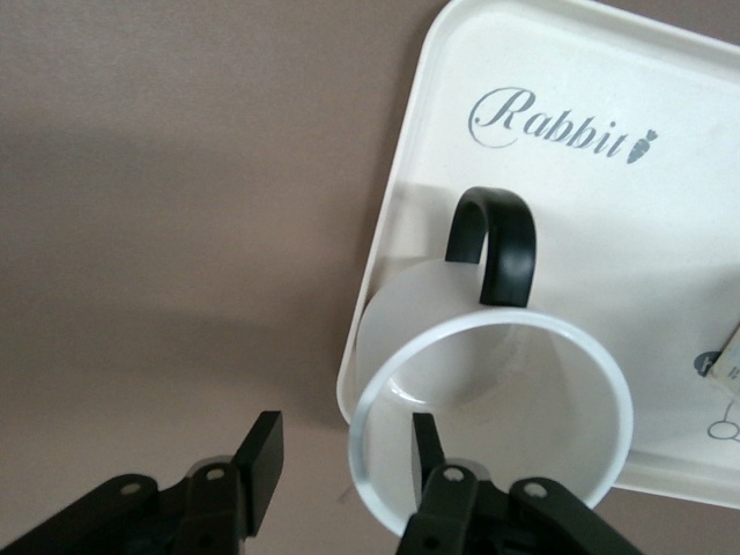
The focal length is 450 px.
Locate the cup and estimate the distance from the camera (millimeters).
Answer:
(490, 405), 228 millimeters

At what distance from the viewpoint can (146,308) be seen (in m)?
0.221

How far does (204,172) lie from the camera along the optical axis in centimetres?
20.3

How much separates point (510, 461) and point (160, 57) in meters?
0.228

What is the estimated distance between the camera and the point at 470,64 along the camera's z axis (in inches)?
7.49

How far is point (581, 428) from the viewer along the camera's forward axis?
17.0 centimetres

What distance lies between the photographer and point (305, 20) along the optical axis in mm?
186

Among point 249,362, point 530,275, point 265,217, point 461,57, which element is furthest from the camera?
point 249,362

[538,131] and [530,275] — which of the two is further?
[538,131]

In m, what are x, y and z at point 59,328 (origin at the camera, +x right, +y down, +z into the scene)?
(-0.157, 0.023, 0.222)

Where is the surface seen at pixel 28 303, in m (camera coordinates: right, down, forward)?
(-0.169, 0.010, 0.217)

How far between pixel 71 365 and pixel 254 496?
0.158 metres

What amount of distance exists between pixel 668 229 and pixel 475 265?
4.13 inches

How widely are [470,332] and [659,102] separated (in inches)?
5.34

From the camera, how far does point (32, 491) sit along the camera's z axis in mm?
250

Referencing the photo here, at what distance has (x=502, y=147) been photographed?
7.96 inches

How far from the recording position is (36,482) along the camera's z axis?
248mm
